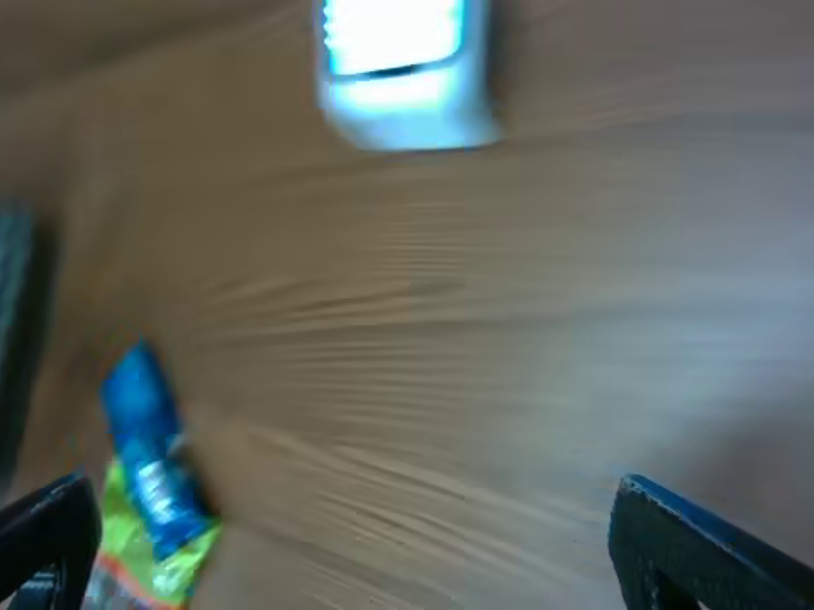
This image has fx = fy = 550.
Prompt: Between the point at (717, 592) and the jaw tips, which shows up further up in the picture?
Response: the jaw tips

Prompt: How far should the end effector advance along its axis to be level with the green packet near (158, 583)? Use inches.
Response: 9.5 in

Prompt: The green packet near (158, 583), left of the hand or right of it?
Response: left

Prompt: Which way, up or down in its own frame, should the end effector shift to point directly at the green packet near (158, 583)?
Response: down

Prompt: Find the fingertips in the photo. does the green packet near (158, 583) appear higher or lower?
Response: lower

